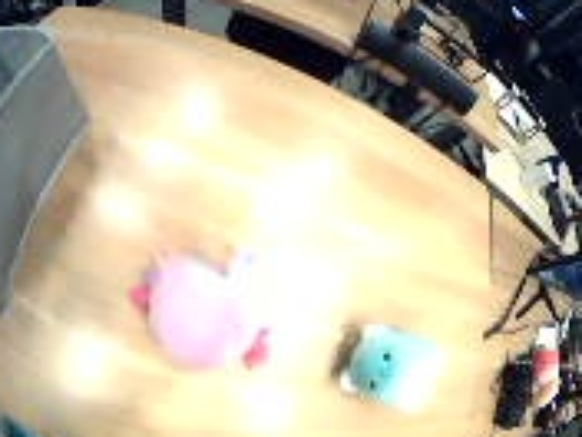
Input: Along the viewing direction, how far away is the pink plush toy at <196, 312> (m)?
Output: ~0.213 m
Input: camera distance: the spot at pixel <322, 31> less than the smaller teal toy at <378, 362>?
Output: no
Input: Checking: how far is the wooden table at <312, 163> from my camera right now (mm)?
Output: ~401 mm
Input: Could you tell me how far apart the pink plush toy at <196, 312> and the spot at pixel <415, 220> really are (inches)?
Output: ~15.6 in
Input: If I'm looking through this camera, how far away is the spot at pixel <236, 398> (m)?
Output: ~0.278 m
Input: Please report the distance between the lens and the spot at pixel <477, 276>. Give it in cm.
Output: ~45.3 cm
